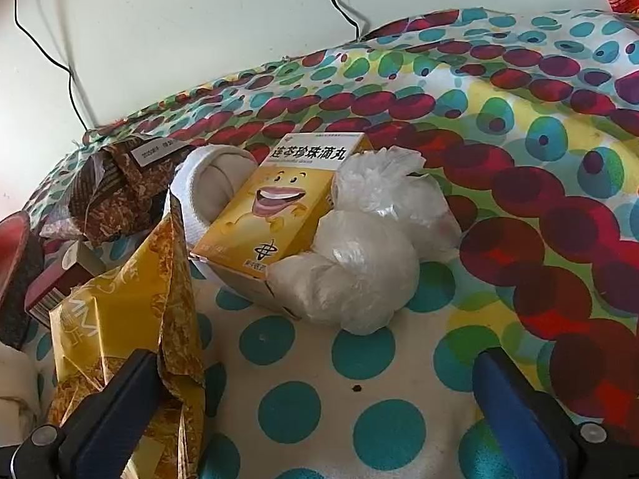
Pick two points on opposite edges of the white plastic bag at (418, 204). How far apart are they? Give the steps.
Real size: about 5.1 cm
Edge pixels: (345, 161), (460, 229)
Size in pixels = sqrt((460 - 345)^2 + (229 - 161)^2) = 134 px
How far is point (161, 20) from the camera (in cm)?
34.1
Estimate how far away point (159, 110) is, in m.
0.42
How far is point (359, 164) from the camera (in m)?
0.14
